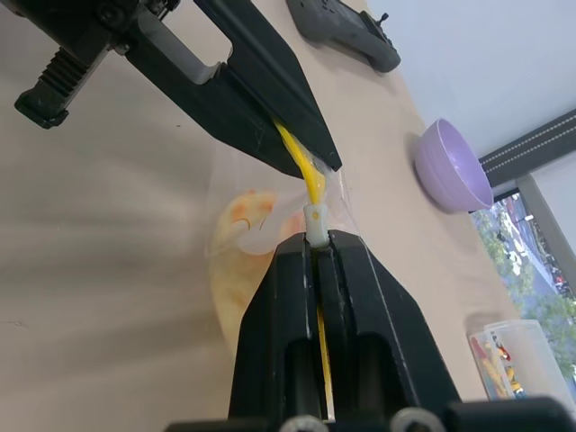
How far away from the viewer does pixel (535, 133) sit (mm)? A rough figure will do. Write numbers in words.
Six hundred thirty-one millimetres
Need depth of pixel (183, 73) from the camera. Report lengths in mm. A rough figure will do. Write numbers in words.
One hundred one millimetres
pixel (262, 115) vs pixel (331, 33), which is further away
Pixel (331, 33)
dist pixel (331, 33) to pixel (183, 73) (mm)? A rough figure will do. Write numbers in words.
Two hundred ninety-seven millimetres
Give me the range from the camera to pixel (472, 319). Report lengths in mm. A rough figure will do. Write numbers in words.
Three hundred fifty millimetres
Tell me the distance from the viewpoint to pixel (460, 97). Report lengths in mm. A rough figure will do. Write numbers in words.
Six hundred seventy-one millimetres
